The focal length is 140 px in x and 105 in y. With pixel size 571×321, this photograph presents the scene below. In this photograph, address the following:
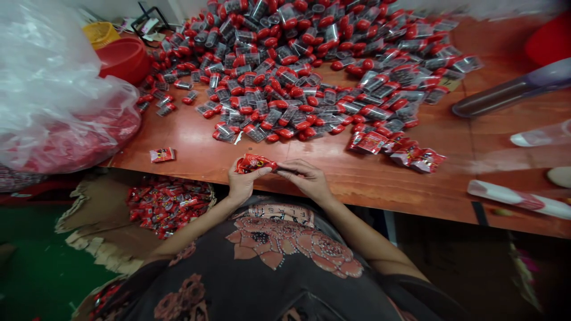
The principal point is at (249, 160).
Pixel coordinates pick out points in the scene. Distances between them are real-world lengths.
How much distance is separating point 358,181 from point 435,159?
20.2 centimetres

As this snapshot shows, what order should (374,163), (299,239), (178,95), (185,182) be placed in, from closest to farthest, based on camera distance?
1. (299,239)
2. (374,163)
3. (178,95)
4. (185,182)

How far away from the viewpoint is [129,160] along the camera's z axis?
0.472m

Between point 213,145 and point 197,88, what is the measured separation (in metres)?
0.309

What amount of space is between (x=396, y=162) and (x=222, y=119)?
0.518 metres

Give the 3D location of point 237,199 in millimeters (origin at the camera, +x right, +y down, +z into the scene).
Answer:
(-25, 106, 286)

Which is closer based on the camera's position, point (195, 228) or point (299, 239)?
point (299, 239)

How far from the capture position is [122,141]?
0.449 m

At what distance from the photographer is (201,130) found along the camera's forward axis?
47.2 cm

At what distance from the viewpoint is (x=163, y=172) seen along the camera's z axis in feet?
1.455

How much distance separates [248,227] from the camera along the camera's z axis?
20.9 centimetres

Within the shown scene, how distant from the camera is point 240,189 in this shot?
281mm

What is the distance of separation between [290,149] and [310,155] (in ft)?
0.198

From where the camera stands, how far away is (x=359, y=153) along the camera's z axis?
0.381 m

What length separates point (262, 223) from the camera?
8.87 inches

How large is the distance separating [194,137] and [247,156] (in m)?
0.270

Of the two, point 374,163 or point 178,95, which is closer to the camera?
point 374,163

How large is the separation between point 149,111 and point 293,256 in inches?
26.35

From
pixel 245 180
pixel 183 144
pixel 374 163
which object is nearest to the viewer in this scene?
pixel 245 180

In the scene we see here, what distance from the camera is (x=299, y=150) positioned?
0.404 metres

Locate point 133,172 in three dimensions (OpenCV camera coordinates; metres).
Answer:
(-0.597, 0.083, 0.717)

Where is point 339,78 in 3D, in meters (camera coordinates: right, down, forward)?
(0.296, -0.359, 0.463)

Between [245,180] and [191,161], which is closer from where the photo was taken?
[245,180]
